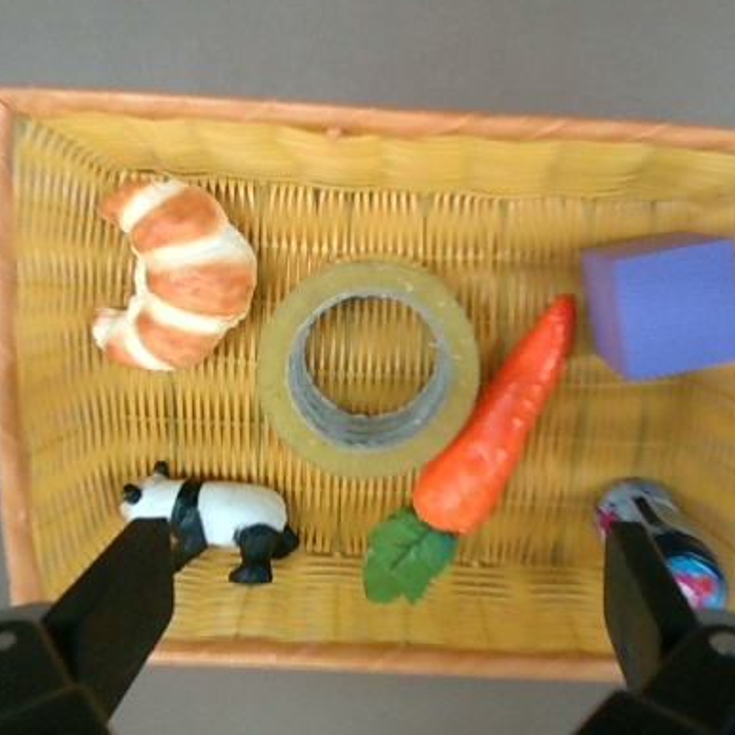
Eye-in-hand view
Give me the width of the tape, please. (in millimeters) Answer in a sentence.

Measured across, the tape comes to 110 millimeters.

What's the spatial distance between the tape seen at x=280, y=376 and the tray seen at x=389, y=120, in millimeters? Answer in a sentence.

The segment joining the tape and the tray has a length of 136 millimeters.

